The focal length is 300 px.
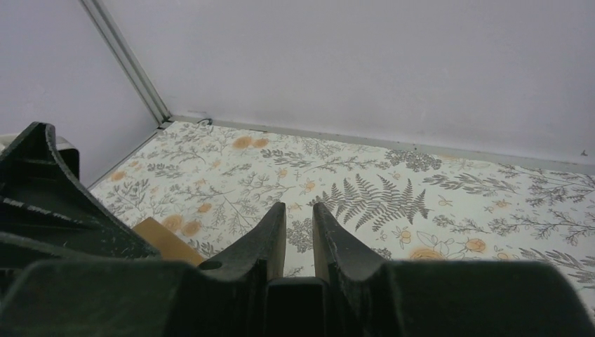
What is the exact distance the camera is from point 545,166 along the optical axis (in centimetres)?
38.2

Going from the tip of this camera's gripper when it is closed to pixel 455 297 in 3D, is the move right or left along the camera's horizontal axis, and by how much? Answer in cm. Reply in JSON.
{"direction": "right", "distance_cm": 1.7}

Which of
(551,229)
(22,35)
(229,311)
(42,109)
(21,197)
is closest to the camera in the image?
(229,311)

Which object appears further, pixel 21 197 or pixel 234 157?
pixel 234 157

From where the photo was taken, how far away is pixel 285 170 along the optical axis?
49.0 centimetres

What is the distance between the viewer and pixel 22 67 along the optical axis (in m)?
0.541

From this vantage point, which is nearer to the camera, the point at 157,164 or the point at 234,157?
the point at 234,157

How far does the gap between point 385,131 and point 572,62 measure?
241mm

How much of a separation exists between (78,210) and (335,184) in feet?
1.084

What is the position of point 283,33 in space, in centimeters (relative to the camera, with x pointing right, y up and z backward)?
(-2.5, 21.2, -46.3)

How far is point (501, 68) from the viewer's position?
0.359 metres

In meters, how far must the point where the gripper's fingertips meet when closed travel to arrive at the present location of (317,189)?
0.295

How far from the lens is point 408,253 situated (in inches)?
13.29

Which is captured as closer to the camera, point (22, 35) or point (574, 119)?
point (574, 119)

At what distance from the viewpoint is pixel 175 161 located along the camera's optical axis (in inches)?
23.24

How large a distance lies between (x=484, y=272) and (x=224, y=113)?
2.231 ft

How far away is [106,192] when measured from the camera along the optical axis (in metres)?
0.561

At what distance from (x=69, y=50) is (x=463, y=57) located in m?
0.701

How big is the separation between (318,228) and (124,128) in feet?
2.455

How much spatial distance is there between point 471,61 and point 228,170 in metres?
0.393

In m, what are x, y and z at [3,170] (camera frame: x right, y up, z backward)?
(-0.143, 0.001, -0.145)

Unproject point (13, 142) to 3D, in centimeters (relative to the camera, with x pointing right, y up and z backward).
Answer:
(-15.1, 1.6, -15.8)

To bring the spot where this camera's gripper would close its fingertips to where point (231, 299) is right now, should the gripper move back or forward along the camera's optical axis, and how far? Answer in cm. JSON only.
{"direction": "back", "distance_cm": 10.2}

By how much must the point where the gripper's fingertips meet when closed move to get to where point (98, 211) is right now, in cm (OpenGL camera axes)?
(-10.5, -0.3, -0.8)

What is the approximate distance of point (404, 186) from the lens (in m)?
0.411

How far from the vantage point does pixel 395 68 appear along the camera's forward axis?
42.0cm

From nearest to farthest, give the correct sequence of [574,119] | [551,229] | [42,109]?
[551,229] → [574,119] → [42,109]
